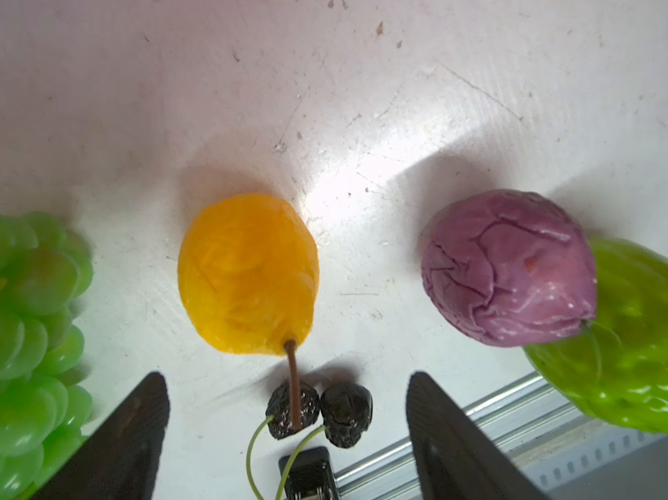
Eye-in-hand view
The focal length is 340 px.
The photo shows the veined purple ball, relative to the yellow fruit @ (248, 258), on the right.
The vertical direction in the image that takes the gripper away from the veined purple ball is down.
